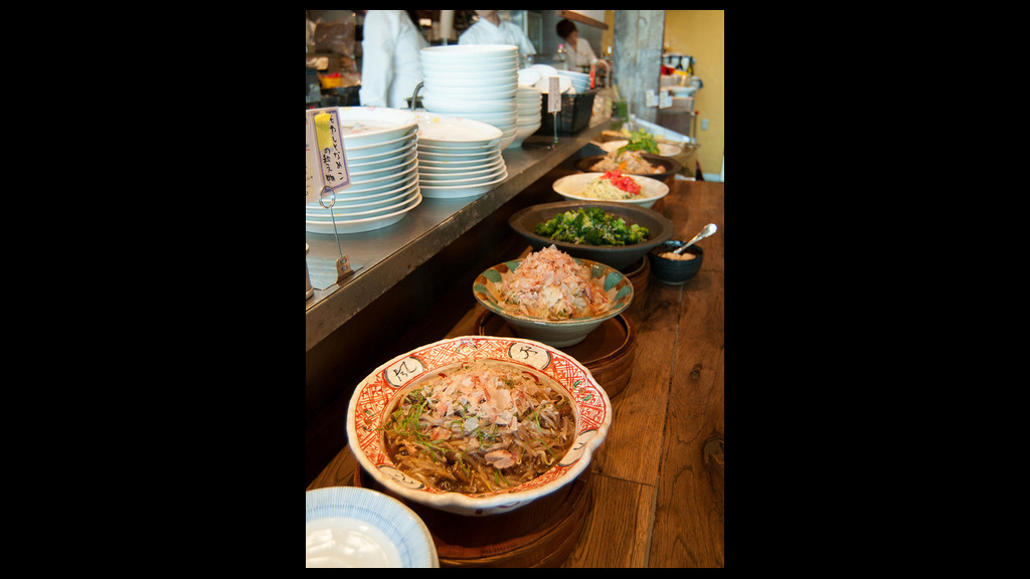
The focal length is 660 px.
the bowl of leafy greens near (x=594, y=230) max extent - 34.8 centimetres
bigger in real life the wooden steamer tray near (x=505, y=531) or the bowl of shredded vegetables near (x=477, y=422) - the bowl of shredded vegetables
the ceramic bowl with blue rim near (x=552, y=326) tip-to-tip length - 25.3 centimetres
